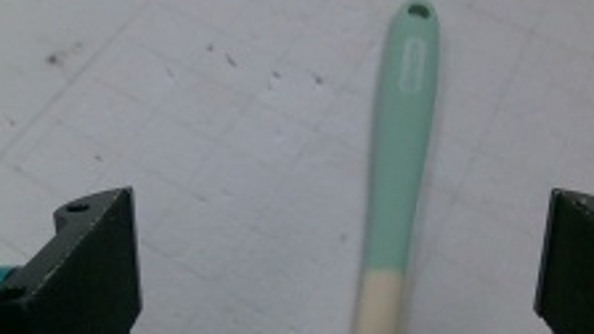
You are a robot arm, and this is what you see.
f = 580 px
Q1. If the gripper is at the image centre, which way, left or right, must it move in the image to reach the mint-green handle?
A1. right

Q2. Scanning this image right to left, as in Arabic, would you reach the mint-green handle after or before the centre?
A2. before

